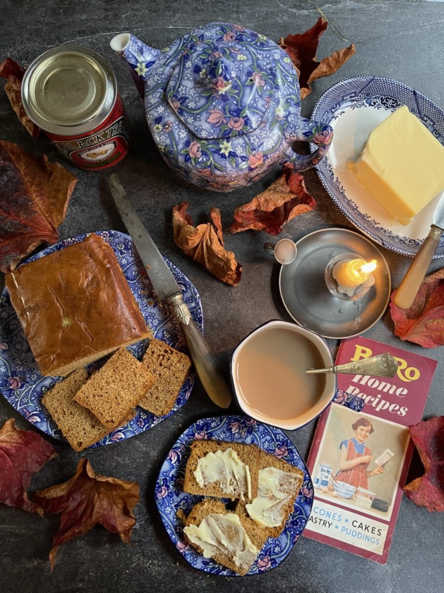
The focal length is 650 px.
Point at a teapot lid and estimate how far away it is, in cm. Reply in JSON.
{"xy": [225, 80], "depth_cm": 48.1}
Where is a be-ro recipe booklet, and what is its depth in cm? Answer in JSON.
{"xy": [367, 451], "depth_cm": 63.0}
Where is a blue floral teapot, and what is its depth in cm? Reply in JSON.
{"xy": [222, 104], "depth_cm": 49.8}
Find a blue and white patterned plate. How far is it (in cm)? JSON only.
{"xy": [187, 501], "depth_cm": 59.9}
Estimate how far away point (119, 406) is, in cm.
57.5
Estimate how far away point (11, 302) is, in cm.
57.5
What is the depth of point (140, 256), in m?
0.596
